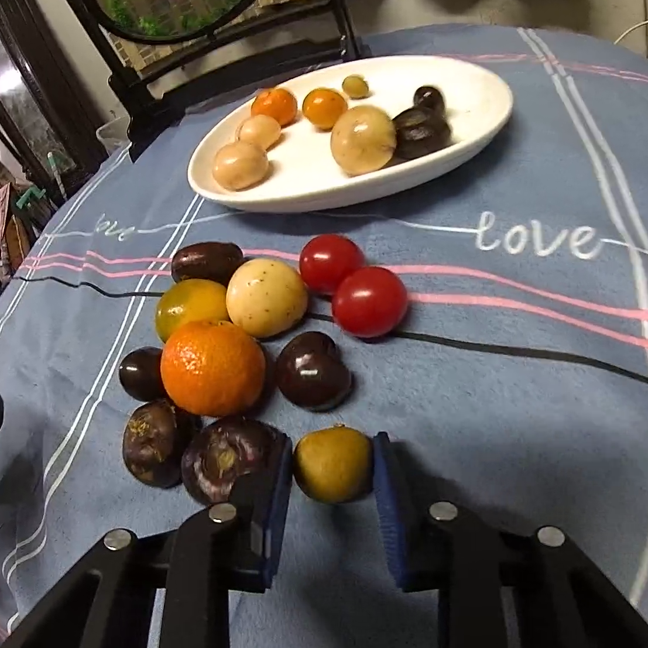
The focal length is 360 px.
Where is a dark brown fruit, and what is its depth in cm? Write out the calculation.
Position in the image: (311, 373)
Edge pixels: (293, 339), (329, 408)
Apparent size = √((329 − 293)² + (408 − 339)²) = 78 px
Real size ≈ 3.1 cm
Depth = focal length × real size ÷ apparent size = 360 × 3.1 ÷ 78 = 14.3 cm
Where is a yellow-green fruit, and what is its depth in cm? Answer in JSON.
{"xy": [333, 458], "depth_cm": 11.2}
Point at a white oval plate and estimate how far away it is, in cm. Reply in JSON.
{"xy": [308, 157], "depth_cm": 24.4}
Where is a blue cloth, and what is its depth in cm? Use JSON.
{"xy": [613, 228], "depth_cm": 13.6}
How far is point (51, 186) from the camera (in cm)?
123.7
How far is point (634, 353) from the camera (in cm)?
10.8
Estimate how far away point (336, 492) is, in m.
0.11
